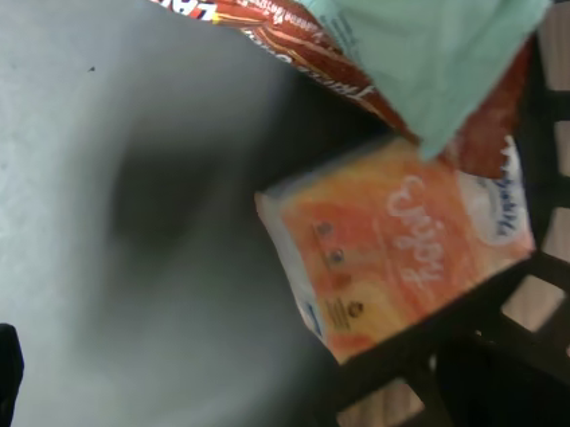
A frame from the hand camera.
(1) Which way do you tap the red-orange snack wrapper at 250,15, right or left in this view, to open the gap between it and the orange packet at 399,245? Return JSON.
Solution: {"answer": "left"}
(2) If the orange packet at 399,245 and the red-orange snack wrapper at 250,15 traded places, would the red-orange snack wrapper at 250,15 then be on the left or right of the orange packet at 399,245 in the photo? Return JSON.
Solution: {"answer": "right"}
